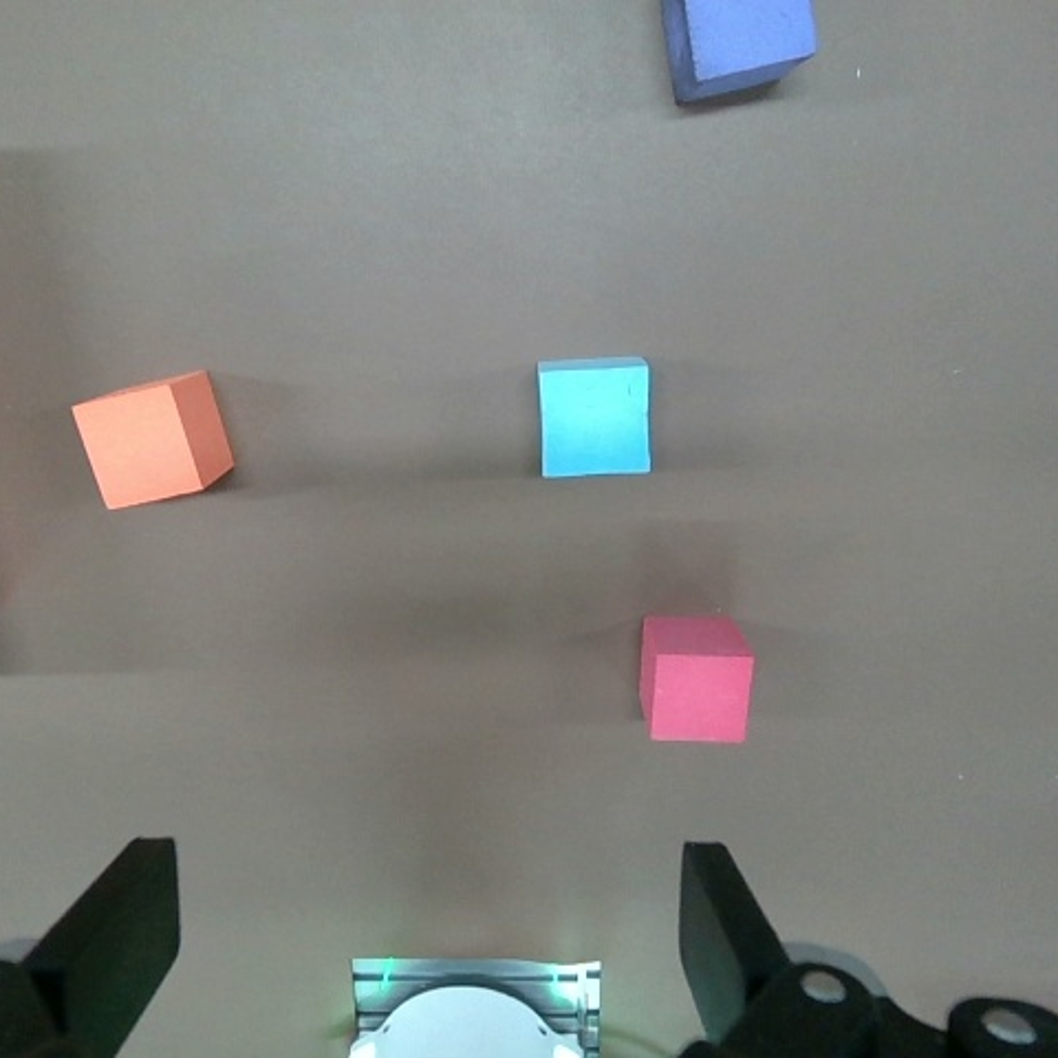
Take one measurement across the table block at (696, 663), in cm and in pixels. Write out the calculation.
Actual size ≈ 7.9 cm
Opposite edges: (696, 616), (696, 739)
Size in pixels = 739 - 616 = 123 px
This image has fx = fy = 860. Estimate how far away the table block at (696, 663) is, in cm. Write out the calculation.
Distance from the camera = focal length * actual size / size in pixels = 860 * 7.9 / 123 = 55.2 cm
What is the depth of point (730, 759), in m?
0.600
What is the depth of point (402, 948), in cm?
66.5
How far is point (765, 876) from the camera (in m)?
0.631
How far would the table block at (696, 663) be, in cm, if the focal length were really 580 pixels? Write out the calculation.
Distance from the camera = focal length * actual size / size in pixels = 580 * 7.9 / 123 = 37.3 cm
